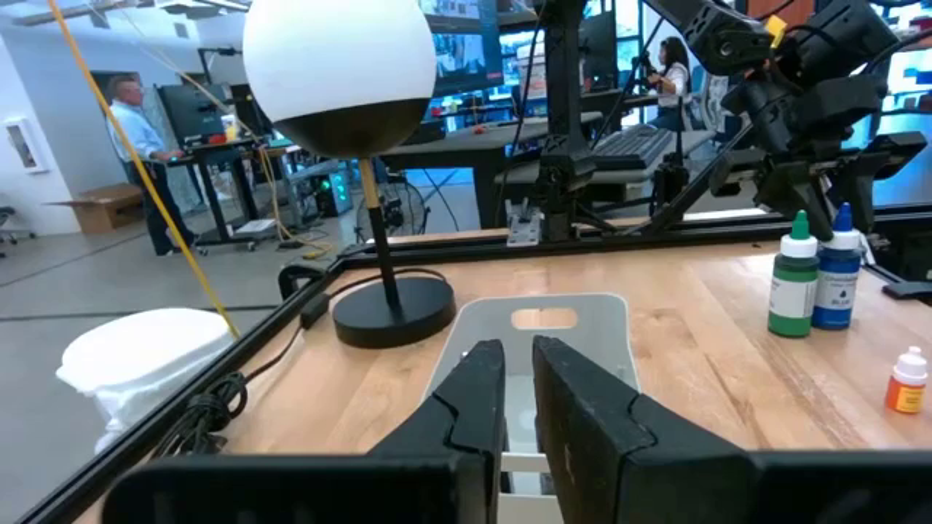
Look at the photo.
[request] Must the orange bottle at (900, 390) go left or right to be in the horizontal centre of the picture?
[reply] Left.
[request] If the goal is to move the gripper away from the green-tipped bottle at (794, 284), is the correct sideways direction left or right?
[reply] Left.
[request] with the orange bottle at (900, 390) as reference, is the green-tipped bottle at (794, 284) up or down in the image
[reply] Up.
